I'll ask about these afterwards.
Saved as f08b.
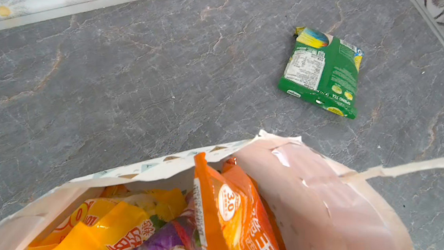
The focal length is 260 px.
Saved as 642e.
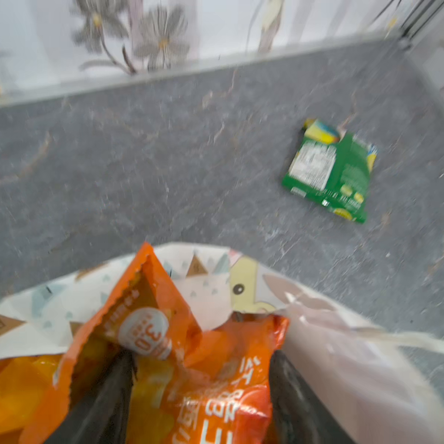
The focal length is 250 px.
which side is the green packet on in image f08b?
right

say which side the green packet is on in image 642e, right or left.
right

